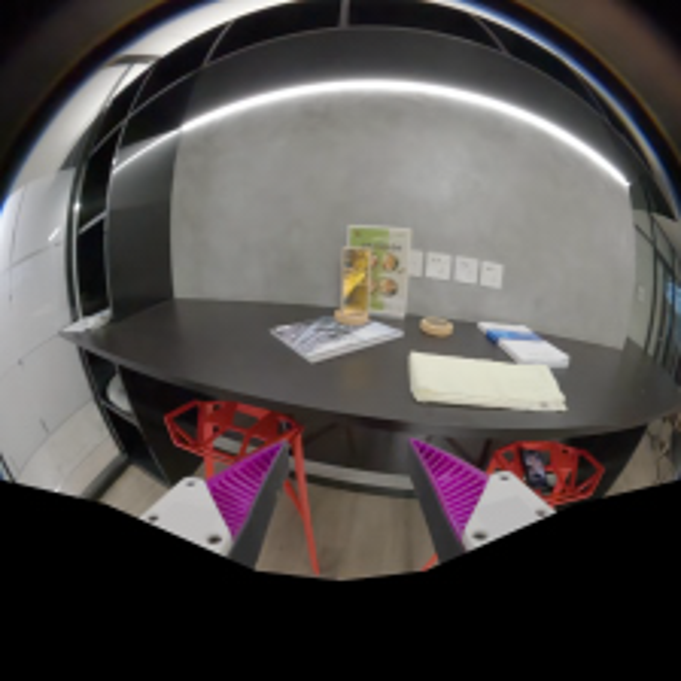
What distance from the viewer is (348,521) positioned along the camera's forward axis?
1119 millimetres

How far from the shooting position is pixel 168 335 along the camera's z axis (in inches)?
27.11

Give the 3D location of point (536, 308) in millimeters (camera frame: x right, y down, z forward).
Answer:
(755, -120, 816)

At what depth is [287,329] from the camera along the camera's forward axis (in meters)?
0.74

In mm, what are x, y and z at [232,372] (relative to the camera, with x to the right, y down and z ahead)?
(-226, 68, 521)

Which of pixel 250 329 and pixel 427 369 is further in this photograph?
pixel 250 329

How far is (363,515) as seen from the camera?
1.16m

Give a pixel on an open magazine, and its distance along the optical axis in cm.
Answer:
[332, 338], 68.1 cm

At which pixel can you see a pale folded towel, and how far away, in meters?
[481,381], 0.479 meters

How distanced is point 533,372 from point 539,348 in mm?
221

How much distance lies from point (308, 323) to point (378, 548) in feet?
3.56

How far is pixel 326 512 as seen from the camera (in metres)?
1.17

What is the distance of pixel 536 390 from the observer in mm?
431

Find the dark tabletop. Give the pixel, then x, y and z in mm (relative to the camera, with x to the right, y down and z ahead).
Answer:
(214,329), at (-386, -30, 749)

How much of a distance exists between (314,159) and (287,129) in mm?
205

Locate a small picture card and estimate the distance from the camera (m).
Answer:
(357, 281), 0.755 m

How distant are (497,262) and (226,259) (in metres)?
1.07

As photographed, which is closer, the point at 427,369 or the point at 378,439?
the point at 427,369

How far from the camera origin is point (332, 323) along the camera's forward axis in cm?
79.7

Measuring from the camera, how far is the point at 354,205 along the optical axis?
2.791 ft

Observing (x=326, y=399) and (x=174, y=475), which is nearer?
(x=326, y=399)
